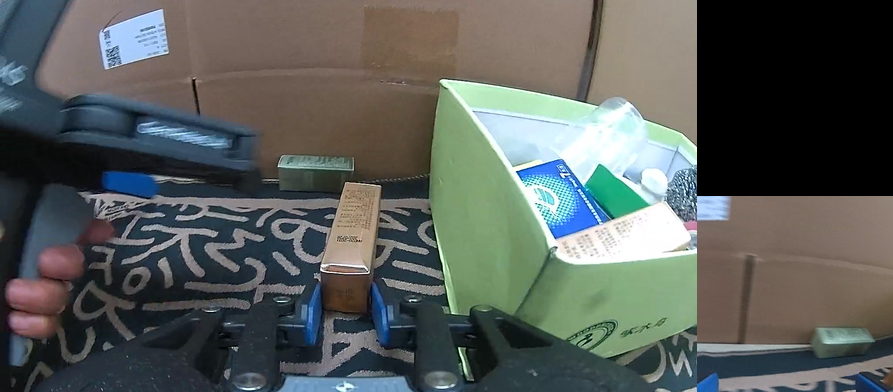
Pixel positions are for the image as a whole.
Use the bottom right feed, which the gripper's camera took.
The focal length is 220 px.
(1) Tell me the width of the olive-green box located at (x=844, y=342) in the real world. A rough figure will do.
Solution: 36 mm
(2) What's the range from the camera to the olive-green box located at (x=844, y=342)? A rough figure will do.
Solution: 245 mm
